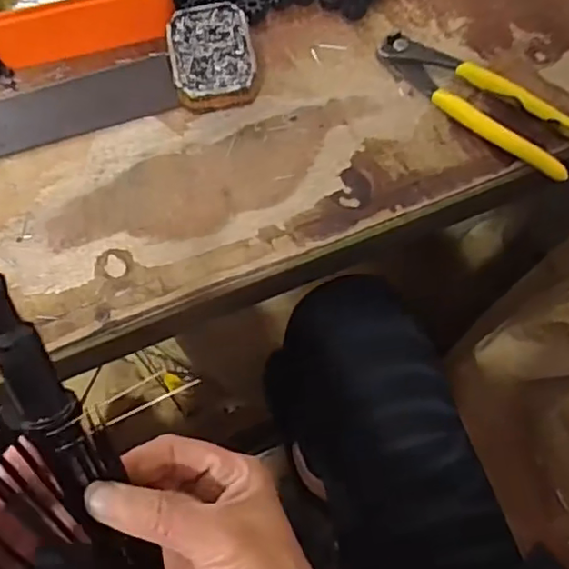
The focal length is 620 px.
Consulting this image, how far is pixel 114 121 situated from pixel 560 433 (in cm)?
46.9

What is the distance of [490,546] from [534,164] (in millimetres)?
265

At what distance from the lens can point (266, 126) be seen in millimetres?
464

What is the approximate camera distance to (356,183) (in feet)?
1.444

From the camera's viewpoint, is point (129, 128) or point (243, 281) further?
point (129, 128)

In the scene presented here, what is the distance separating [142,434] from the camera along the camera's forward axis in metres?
1.068

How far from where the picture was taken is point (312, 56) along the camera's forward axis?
489mm

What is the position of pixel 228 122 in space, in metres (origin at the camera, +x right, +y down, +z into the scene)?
(-0.042, -0.120, 0.465)

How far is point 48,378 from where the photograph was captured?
0.756ft

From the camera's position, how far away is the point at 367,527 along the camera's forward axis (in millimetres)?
425

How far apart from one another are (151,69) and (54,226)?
0.136 metres

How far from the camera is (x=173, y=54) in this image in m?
0.464

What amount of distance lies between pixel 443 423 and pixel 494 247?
585 millimetres

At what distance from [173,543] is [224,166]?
0.275m

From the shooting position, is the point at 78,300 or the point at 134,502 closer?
the point at 134,502

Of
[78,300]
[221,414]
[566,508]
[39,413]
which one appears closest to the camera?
[39,413]

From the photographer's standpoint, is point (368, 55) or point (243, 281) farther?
point (368, 55)

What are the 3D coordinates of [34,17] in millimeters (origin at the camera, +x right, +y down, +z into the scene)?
(-188, -200, 468)

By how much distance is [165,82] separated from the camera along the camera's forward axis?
462 mm

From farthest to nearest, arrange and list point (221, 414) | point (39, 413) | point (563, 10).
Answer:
1. point (221, 414)
2. point (563, 10)
3. point (39, 413)

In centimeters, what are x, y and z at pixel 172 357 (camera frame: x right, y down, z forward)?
(-20.2, 13.1, 110.0)

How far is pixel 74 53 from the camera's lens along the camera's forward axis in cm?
48.9

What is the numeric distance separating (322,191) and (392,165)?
0.174ft
